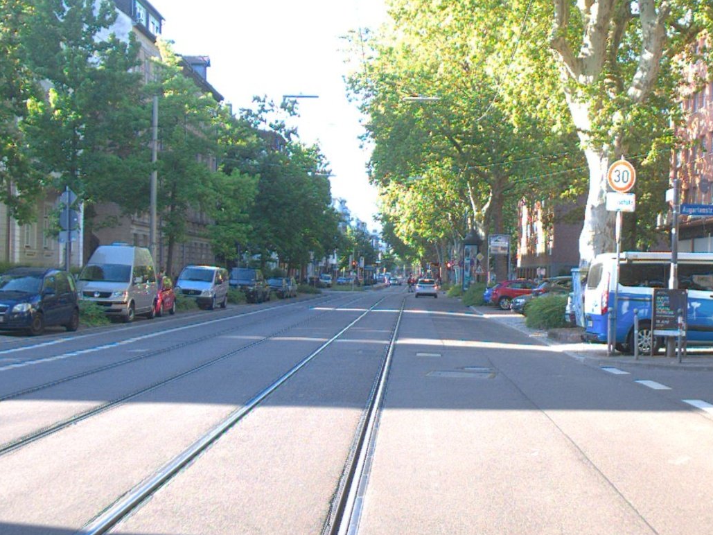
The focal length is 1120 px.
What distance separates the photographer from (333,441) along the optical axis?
1048cm

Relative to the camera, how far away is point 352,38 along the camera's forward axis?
6923 cm

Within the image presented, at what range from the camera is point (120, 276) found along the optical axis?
3752 cm

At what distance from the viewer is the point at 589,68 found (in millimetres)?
34950

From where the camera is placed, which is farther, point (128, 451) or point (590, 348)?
point (590, 348)

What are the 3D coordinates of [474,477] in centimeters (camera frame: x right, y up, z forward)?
(89, -151, 840)

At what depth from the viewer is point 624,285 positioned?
2268cm

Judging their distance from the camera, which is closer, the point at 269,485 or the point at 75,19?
the point at 269,485

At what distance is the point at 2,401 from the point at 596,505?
27.5ft

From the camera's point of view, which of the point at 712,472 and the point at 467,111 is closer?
the point at 712,472

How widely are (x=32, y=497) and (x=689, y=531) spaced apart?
440 cm

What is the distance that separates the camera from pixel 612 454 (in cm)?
951

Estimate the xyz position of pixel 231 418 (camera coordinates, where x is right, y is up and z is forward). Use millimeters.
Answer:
(-1339, -1549, 12123)

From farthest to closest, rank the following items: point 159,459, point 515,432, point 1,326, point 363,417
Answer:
point 1,326 → point 363,417 → point 515,432 → point 159,459

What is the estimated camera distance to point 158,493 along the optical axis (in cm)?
817

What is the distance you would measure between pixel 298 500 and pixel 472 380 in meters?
9.30

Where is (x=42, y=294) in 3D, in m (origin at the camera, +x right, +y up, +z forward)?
(-7.89, -0.65, 28.90)

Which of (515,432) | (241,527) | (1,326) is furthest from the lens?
(1,326)

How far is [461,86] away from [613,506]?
57.8 m

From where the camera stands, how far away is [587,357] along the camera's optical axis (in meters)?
22.1

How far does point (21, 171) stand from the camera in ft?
133

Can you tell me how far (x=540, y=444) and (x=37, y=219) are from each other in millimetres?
34463

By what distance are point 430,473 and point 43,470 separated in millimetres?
2986
